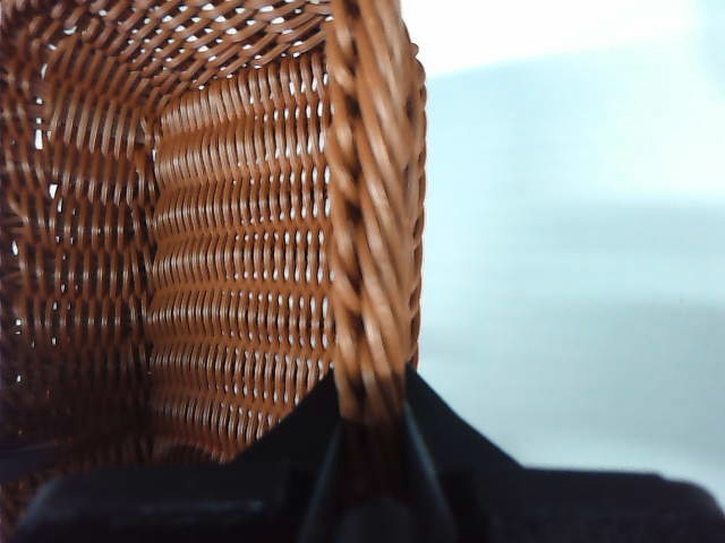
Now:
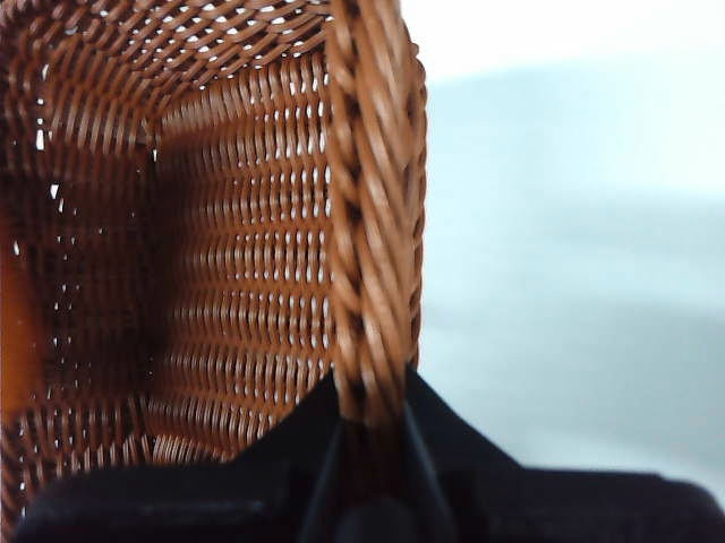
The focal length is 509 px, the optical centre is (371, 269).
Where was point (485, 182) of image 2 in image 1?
hidden
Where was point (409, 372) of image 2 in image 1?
on the gripper
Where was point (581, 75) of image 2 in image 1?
[480, 110]
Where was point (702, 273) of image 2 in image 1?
[590, 286]
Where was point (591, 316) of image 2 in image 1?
[498, 332]
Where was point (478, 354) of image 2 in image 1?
hidden
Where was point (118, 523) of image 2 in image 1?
on the gripper
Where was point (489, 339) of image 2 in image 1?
hidden
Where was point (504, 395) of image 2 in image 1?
hidden
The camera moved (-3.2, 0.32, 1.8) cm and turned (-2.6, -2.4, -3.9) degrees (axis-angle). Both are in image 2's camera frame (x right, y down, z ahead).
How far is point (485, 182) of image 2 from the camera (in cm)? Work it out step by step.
Same point in image 1: hidden, so can't triangulate
Depth by eye ≈ 30.1 cm
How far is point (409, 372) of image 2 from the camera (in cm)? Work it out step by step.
Same point in image 1: it moves with the camera, so can't triangulate
Depth by eye ≈ 11.1 cm
